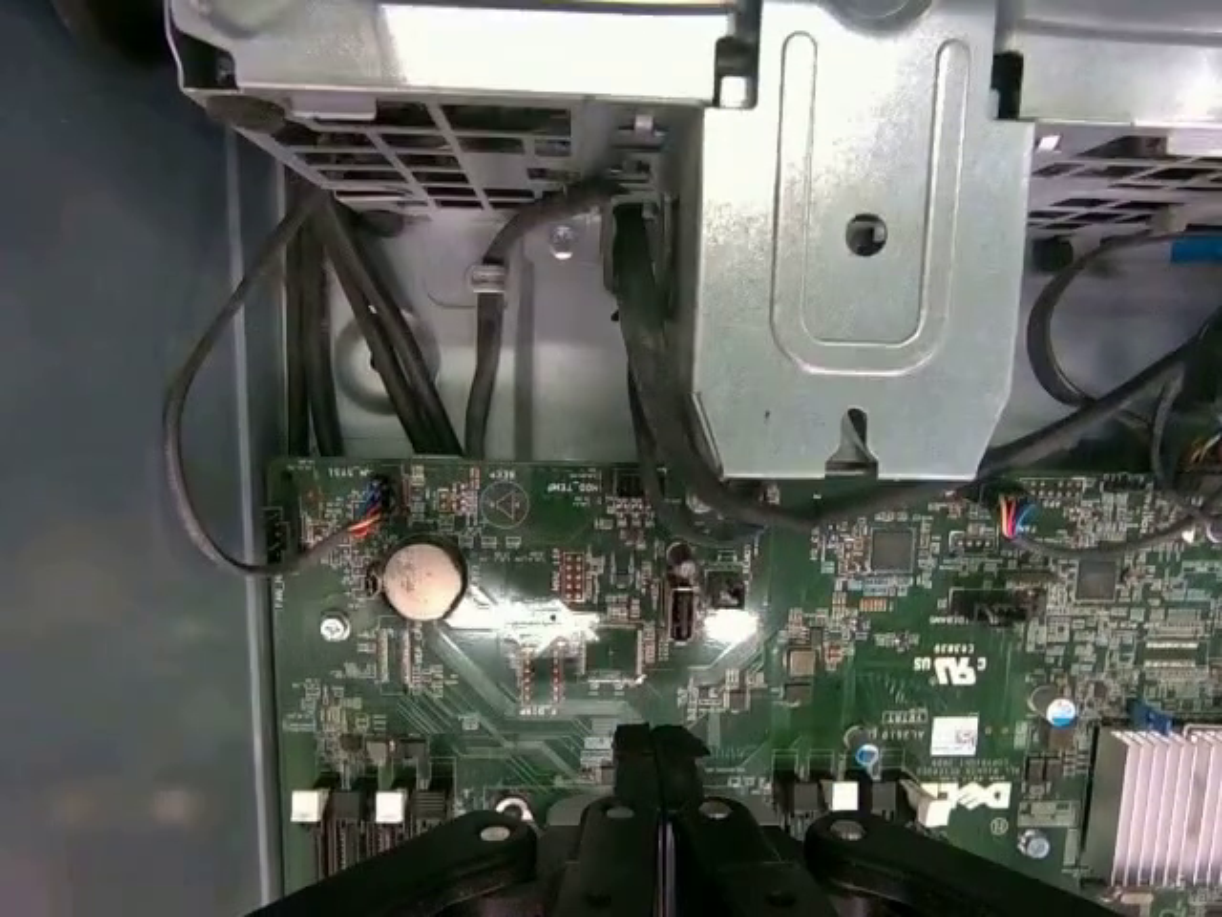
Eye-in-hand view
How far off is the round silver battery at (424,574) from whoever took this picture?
Approx. 18.9 cm
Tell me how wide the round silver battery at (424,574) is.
Approx. 2.3 cm
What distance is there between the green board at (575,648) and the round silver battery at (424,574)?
Approx. 4.4 cm
